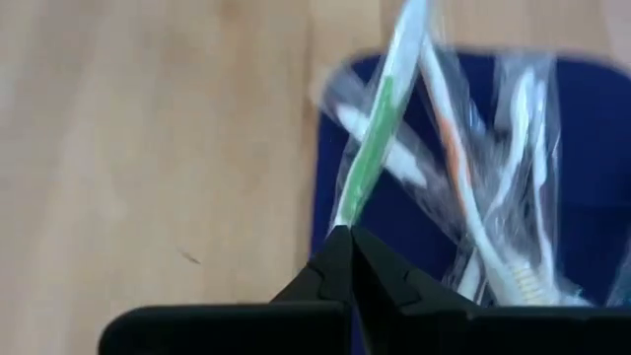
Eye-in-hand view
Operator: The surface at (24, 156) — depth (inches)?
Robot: 7.2 in
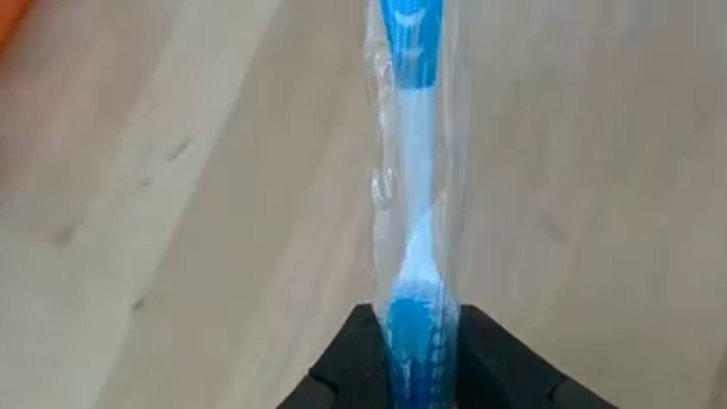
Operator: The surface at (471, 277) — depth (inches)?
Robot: 7.0 in
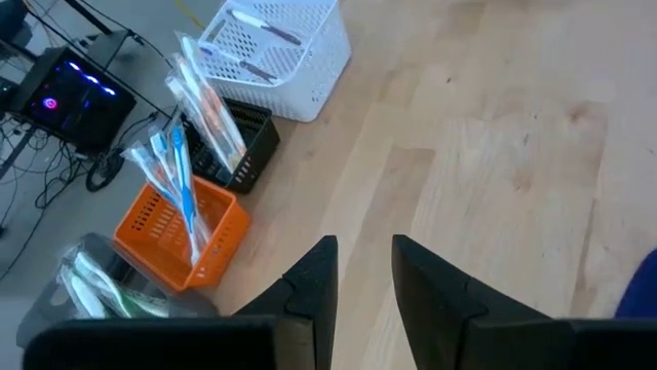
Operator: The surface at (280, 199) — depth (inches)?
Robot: 15.9 in
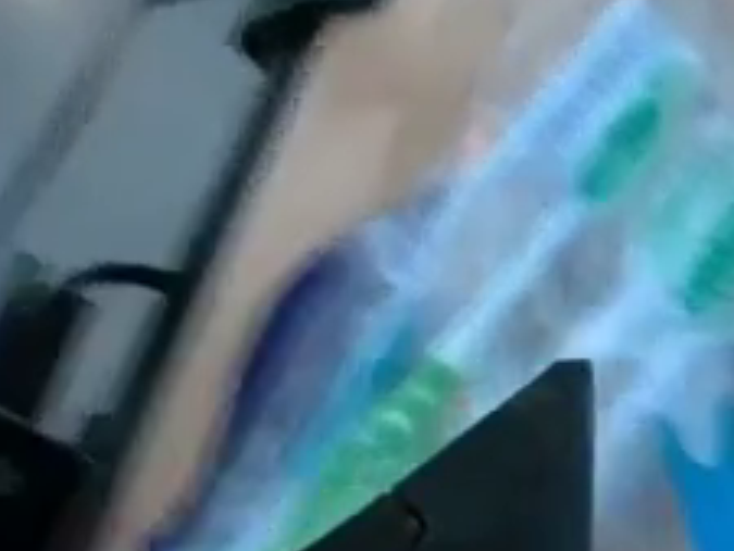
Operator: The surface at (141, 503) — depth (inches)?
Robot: 10.5 in
